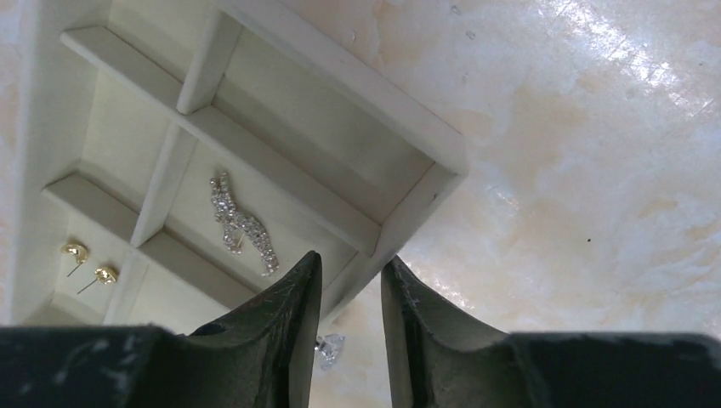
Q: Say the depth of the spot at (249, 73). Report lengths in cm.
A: It's 12.9 cm away.
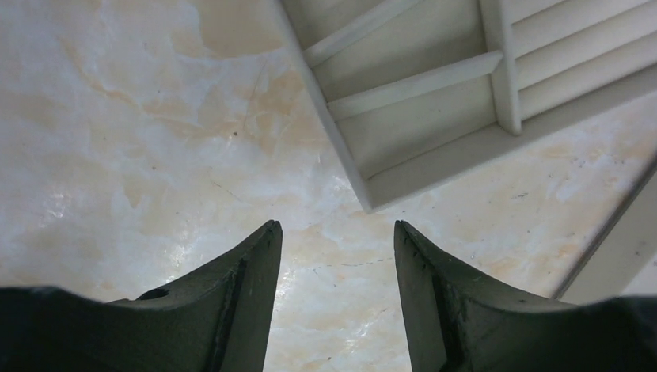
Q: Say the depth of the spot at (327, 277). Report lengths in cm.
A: It's 22.8 cm away.
